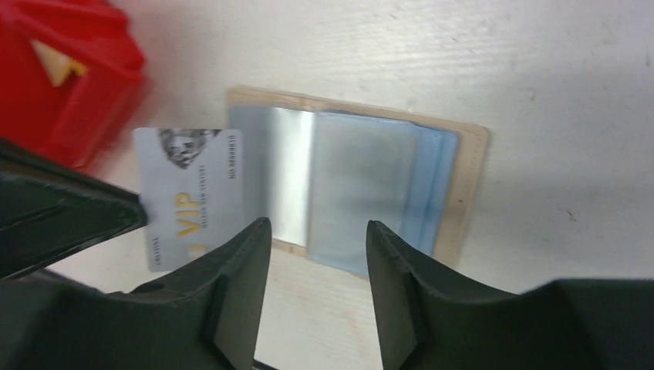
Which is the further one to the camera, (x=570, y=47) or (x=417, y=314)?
(x=570, y=47)

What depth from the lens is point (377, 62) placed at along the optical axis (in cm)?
17.5

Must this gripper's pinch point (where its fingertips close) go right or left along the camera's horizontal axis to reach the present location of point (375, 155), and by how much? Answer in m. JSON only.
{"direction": "right", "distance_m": 0.032}

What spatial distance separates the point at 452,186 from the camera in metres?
0.174

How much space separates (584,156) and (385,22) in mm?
110

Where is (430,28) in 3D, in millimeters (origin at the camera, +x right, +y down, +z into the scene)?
(51, -75, 159)

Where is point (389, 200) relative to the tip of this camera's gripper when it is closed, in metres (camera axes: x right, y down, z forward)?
(0.040, -0.009, 0.043)

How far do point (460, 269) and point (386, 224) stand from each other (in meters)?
0.047

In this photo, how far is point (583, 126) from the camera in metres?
0.142

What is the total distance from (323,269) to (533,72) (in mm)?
164

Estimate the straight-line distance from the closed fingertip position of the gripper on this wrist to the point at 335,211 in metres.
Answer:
0.062

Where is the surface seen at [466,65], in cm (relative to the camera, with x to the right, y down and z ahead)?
(6.7, -5.6, 15.6)

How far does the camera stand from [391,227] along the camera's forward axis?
0.643 ft

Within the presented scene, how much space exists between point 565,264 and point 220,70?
0.227 m

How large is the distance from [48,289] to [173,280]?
0.048 m

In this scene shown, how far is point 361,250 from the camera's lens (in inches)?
8.27

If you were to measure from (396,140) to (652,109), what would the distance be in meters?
0.103

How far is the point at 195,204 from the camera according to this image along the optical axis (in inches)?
7.26

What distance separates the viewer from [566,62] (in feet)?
0.455

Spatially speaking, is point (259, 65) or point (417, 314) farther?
point (259, 65)

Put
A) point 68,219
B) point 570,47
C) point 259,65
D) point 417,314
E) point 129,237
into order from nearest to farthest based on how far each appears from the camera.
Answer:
1. point 417,314
2. point 570,47
3. point 68,219
4. point 259,65
5. point 129,237

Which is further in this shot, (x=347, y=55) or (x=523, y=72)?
(x=347, y=55)

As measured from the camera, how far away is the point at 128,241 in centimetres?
33.5

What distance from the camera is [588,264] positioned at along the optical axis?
15.5 centimetres

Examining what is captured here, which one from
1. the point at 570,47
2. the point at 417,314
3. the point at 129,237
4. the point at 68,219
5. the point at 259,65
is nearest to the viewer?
the point at 417,314

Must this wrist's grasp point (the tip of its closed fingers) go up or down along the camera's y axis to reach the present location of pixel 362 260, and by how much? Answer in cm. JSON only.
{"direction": "down", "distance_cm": 3.0}

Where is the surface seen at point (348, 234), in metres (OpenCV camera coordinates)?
(0.015, 0.032, 0.211)
